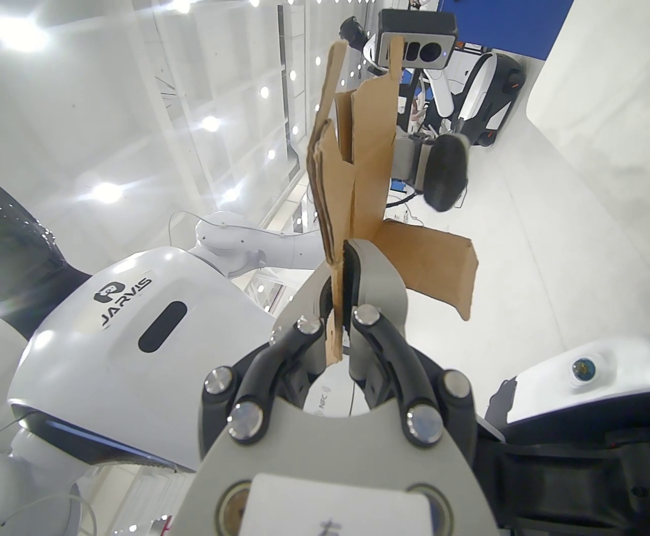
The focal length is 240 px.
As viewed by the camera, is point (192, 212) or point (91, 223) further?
point (192, 212)

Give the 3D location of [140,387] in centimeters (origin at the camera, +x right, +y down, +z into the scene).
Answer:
(-21.3, 14.3, 25.2)

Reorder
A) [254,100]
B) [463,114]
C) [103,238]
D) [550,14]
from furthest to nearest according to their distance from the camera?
[254,100] > [103,238] > [463,114] > [550,14]

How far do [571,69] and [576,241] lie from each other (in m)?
0.964

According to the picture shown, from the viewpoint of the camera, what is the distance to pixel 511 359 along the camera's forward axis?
1.234 meters

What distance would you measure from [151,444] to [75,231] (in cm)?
447.2

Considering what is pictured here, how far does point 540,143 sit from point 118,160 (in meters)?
4.841

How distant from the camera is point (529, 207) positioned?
4.608 feet

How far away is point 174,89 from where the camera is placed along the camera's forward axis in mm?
3731

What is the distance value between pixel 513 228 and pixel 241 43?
5.653 m

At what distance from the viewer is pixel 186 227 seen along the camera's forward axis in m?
4.605

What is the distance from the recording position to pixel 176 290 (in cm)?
31.9

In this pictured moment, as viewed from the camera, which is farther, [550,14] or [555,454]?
[550,14]

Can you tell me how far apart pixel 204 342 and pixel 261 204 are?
21.122 feet

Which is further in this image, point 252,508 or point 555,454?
point 555,454

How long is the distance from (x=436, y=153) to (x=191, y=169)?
531.4 cm

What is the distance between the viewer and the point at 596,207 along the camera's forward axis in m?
0.940

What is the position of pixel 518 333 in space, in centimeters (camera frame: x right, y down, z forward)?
(94.7, 38.8, 123.4)

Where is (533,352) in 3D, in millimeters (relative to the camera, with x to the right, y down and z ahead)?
(918, 435, 1099)

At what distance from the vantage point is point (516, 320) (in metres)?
1.275

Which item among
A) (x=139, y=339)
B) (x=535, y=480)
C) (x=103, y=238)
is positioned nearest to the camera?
(x=139, y=339)

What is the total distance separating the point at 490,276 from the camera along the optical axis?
1.669m

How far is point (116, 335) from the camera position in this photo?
25.6 centimetres
